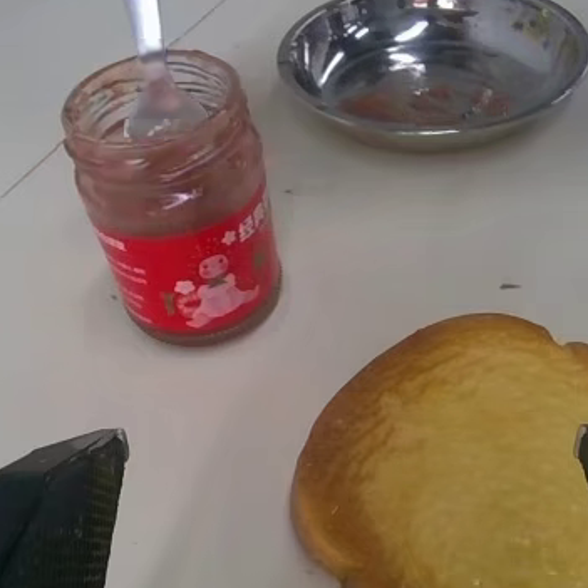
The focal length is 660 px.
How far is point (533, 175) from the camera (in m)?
0.27
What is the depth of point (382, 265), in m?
0.25
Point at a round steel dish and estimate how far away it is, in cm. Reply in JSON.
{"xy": [433, 61], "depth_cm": 33.0}
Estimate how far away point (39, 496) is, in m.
0.07
